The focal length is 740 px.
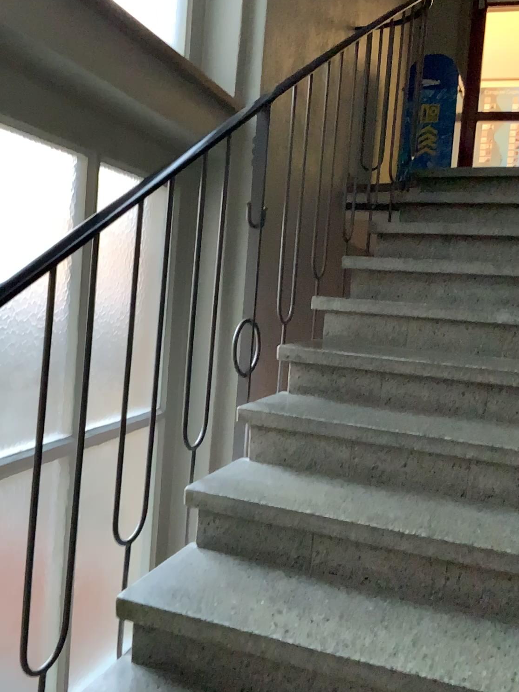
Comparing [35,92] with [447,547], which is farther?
[35,92]

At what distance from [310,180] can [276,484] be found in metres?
1.29

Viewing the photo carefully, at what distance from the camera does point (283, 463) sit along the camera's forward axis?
2.13 metres

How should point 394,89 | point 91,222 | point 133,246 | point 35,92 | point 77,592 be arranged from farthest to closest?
point 394,89
point 77,592
point 35,92
point 133,246
point 91,222

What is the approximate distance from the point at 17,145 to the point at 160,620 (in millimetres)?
1169

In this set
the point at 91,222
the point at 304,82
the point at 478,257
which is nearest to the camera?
the point at 91,222

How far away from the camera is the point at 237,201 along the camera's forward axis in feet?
9.07

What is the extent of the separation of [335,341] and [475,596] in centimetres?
110

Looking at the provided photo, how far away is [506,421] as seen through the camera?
2153 mm

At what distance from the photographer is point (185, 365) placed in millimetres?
1966

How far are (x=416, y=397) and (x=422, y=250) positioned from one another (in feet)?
3.13

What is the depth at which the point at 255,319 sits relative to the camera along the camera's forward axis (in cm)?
241

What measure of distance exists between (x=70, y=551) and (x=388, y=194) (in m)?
2.36

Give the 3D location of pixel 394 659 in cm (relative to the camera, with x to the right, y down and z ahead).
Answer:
(26, 60, 144)

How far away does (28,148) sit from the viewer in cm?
186

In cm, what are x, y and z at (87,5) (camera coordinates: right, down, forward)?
(-40, -80, 171)

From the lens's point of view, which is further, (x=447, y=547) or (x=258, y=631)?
(x=447, y=547)

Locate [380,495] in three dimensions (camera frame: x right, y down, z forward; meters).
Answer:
(0.32, 0.39, 1.96)

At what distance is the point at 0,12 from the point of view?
1453mm

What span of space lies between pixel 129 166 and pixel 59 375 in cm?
83

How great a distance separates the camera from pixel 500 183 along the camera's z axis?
11.3 feet

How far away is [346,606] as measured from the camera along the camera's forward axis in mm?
1654

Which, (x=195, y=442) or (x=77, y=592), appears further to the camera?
(x=77, y=592)
